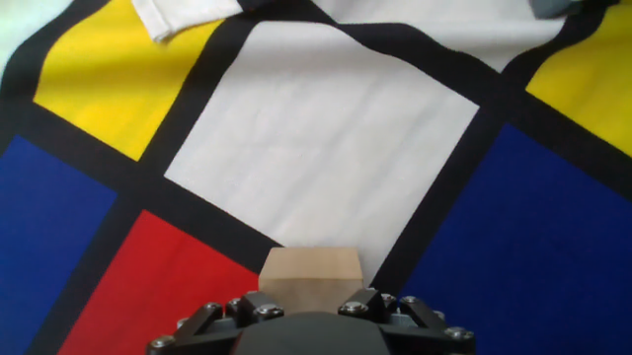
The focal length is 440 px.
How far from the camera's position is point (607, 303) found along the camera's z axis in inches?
12.81

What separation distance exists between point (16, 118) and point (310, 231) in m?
0.22

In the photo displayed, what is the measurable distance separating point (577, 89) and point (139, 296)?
343 millimetres

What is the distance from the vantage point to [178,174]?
315 millimetres

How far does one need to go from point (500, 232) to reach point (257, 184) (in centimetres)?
17.7

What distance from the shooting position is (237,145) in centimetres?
31.5

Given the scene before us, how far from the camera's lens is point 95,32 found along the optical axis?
0.30 meters

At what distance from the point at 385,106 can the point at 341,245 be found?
0.10 m

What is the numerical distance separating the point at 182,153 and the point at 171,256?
0.07 meters

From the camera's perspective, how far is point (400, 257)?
321mm

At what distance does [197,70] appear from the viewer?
12.14 inches

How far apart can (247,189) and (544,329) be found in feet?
0.78

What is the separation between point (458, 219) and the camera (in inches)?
12.62

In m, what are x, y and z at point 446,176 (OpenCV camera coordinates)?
(0.091, 0.002, 0.319)

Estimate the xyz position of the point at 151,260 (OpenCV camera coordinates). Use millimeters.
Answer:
(-119, 62, 318)

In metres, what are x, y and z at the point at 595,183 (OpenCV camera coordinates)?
(0.198, 0.007, 0.321)

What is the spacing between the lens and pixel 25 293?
0.32m

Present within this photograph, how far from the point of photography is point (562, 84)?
31.7 cm
